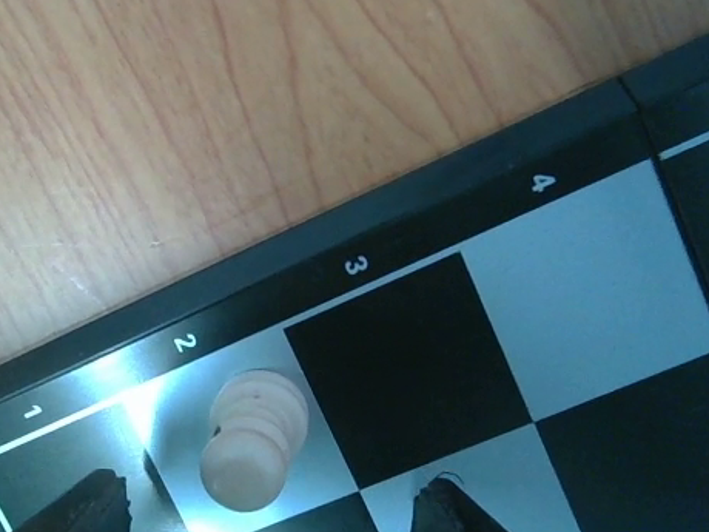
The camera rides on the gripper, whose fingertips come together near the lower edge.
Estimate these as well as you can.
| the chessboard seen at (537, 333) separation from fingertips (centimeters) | 5.1 |
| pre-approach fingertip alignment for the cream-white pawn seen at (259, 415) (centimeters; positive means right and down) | [-0.2, -1.8] |
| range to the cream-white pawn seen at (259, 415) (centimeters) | 8.8 |
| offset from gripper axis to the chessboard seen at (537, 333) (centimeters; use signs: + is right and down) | [4.2, -2.4] |
